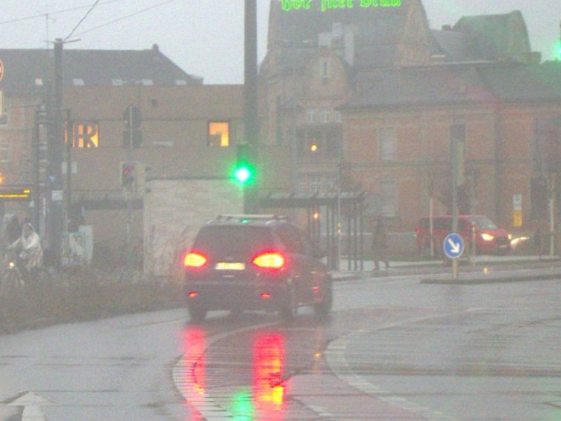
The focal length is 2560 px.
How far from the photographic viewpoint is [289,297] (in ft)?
141

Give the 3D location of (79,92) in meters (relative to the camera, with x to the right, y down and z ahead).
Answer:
(-3.24, -1.89, 41.26)

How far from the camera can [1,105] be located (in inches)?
1621

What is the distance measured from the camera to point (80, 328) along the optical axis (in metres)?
37.1

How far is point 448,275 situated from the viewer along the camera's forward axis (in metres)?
64.1

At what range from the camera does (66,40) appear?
41256 mm

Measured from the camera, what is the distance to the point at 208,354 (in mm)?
43157

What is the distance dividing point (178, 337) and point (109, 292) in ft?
3.94

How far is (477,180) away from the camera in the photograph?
211 ft

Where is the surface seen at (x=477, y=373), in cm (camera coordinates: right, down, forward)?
(491, 404, 6410)

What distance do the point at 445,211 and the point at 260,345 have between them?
27.5 metres

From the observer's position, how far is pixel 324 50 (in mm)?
41459

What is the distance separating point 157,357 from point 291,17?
6.99m

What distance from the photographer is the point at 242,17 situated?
4136 cm

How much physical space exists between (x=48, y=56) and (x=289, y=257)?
5.38 metres

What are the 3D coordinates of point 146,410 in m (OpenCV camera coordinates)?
(-1.94, 2.88, 37.00)
